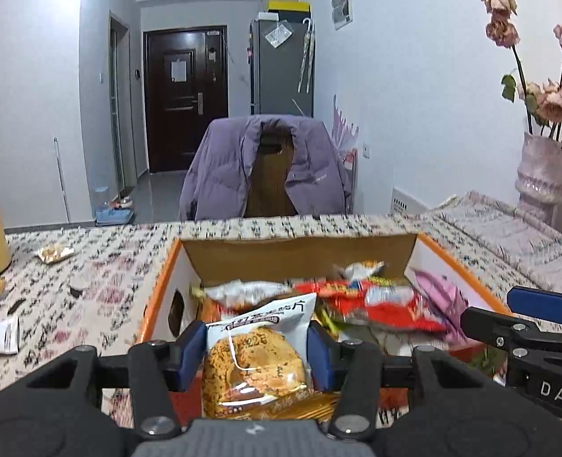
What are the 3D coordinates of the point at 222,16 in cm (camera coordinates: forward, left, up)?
(386.9, 74.4, 294.4)

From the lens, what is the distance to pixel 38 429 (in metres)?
0.042

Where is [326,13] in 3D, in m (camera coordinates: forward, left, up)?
(2.283, -0.399, 1.748)

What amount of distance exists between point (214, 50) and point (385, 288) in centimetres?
467.5

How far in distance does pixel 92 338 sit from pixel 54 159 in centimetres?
261.7

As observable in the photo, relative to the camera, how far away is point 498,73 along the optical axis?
0.813 m

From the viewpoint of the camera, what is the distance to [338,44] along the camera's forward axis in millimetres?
2153

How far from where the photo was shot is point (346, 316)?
29.0 cm

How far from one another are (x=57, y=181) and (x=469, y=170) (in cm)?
281.8

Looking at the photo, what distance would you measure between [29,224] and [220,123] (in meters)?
2.350

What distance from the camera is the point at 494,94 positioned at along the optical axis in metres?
0.855

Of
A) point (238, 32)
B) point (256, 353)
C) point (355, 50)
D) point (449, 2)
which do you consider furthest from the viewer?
point (238, 32)

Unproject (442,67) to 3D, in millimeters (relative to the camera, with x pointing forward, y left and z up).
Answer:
(1100, -650, 641)

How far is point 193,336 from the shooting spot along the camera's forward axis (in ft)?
0.390

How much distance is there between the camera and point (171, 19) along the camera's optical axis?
374.8 cm

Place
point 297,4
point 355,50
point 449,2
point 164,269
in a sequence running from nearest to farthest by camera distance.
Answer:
1. point 164,269
2. point 449,2
3. point 355,50
4. point 297,4

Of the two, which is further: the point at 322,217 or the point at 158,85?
the point at 158,85

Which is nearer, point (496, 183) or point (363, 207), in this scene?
point (496, 183)

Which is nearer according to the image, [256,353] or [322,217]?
[256,353]

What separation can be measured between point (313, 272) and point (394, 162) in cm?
134.8

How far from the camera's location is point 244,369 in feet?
0.403

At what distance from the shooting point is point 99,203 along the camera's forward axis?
2625 millimetres

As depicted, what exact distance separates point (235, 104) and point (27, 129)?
290.9cm
